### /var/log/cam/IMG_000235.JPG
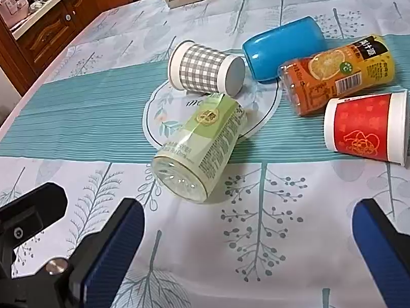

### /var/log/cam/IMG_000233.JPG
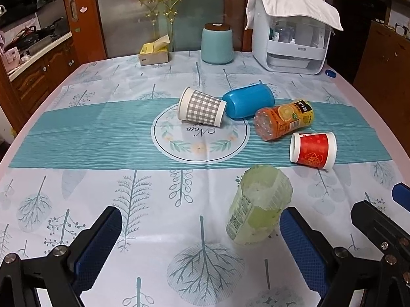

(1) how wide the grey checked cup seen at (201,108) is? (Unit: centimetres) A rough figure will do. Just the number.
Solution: 6
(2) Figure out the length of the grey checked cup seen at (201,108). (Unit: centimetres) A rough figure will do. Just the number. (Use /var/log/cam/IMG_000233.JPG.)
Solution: 9
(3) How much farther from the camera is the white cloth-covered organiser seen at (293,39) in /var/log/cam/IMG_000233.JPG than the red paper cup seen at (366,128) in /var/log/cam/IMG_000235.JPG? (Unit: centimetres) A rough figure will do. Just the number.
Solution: 26
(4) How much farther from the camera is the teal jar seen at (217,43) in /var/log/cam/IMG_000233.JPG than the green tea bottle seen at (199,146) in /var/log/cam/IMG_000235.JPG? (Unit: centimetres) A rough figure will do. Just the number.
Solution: 30
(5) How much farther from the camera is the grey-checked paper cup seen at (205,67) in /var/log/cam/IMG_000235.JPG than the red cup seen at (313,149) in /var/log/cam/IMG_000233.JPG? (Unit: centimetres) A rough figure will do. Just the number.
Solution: 8
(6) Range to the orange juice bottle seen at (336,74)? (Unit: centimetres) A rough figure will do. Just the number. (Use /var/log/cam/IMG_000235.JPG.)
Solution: 32
